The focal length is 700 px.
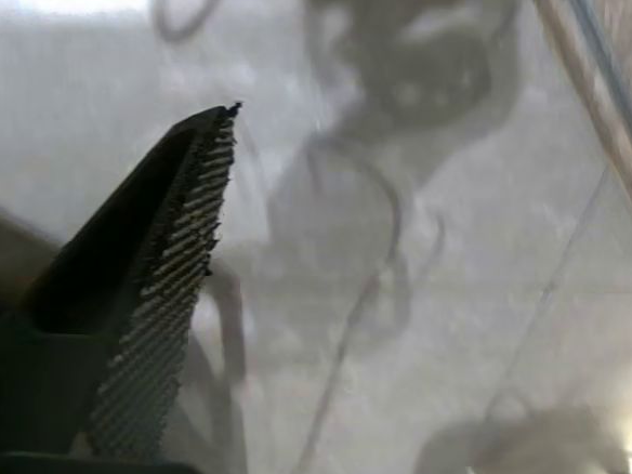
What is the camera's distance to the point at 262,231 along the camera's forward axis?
57.8 cm

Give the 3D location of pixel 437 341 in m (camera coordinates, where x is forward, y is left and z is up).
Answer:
(0.677, -0.117, -0.099)

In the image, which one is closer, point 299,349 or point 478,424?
point 299,349

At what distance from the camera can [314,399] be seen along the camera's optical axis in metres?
0.698

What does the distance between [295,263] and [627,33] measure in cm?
32.2

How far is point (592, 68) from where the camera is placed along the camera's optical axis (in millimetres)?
501

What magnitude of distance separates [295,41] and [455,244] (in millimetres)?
238

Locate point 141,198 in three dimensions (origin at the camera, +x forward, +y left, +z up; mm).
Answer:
(101, 24, 6)

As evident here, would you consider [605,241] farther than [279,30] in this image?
Yes

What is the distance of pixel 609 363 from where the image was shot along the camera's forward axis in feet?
2.438

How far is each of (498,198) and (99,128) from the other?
1.072ft

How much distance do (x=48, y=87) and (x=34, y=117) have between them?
0.085 feet

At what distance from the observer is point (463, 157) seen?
1.864 ft

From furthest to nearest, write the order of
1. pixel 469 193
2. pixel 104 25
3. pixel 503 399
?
pixel 503 399, pixel 469 193, pixel 104 25

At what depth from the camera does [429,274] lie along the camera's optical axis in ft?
2.077

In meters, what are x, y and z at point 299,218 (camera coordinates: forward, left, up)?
(0.577, 0.014, 0.017)

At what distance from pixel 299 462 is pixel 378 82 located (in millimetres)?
427

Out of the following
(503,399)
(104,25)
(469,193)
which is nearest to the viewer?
(104,25)

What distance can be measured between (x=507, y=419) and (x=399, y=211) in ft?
1.056

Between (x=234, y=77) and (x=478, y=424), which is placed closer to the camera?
(x=234, y=77)

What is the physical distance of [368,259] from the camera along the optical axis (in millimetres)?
611

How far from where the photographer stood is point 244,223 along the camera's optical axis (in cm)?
57.2

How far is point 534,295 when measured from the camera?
666 mm
